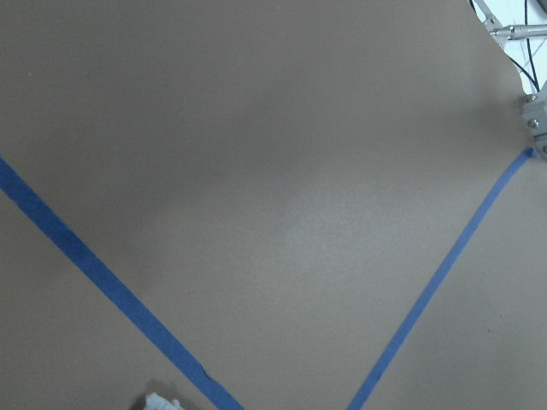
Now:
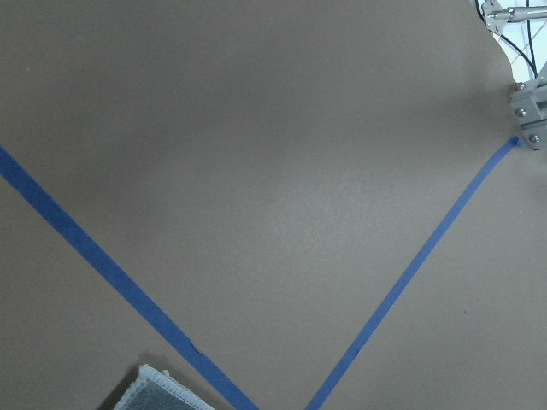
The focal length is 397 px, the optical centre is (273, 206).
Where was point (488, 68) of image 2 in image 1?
[498, 80]
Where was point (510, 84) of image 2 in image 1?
[521, 96]
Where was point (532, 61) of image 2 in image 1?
[533, 78]
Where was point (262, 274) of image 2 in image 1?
[278, 292]
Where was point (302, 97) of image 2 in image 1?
[315, 106]
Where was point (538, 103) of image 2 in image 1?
out of view
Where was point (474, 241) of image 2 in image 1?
[494, 255]
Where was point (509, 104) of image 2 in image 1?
[522, 115]
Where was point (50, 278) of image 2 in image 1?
[50, 298]
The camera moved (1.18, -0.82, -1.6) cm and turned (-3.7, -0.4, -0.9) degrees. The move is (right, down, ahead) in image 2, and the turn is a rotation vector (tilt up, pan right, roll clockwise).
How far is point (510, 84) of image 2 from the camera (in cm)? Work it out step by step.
In image 1: (521, 96)
Lens distortion: small
Without the rotation = (521, 96) rotated by (3.7, 0.4, 0.9) degrees = (532, 71)
Parallax in x = 532 - 510 = 22 px
Pixels from centre = 532 - 273 = 259 px
Depth = (focal length * move right - pixels from centre * move ahead) / parallax = (397 * 1.18 - 259 * (-1.6)) / 22 = (468.46 - (-414.4)) / 22 = 882.86 / 22 = 40.1 cm
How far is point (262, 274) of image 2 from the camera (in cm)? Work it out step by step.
In image 1: (278, 292)
Lens distortion: small
Without the rotation = (278, 292) rotated by (3.7, 0.4, 0.9) degrees = (280, 266)
Parallax in x = 280 - 262 = 18 px
Pixels from centre = 280 - 273 = 7 px
Depth = (focal length * move right - pixels from centre * move ahead) / parallax = (397 * 1.18 - 7 * (-1.6)) / 18 = (468.46 - (-11.2)) / 18 = 479.66 / 18 = 26.6 cm
